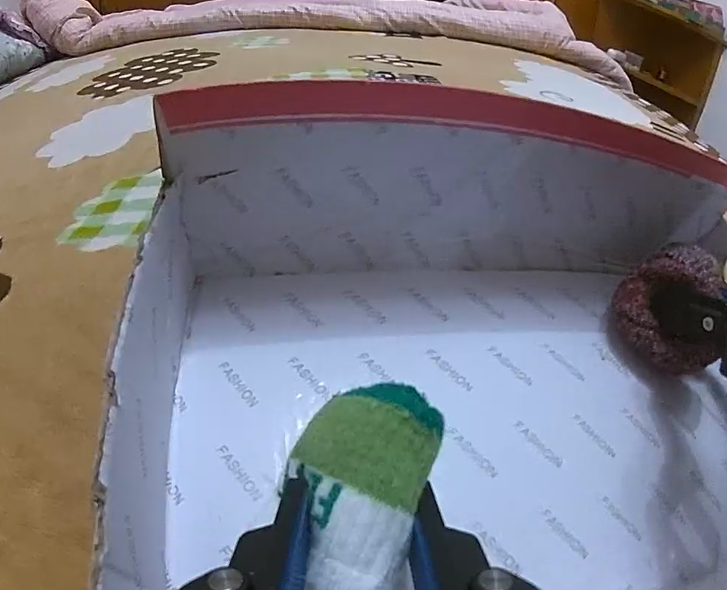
Operator: Please determine whether the point at (291, 84) is closer to the camera than the rolled green-and-white sock at (373, 487). Reply YES or NO.
Robot: NO
Operator: Tell me the distance between the point at (632, 531) and the rolled green-and-white sock at (373, 487). Answer in centimeters.
Robot: 11.0cm
Operator: How far away does the open white shoebox at (150, 346) sit from the point where this was shot (centimeters)?
Robot: 13.3cm
Operator: Could you figure out which of the point at (313, 404) and the point at (180, 516) is farther away?
Robot: the point at (313, 404)
Operator: Could you work out the distance between the open white shoebox at (150, 346) and the point at (291, 84) (centimeters)?
Robot: 9.7cm
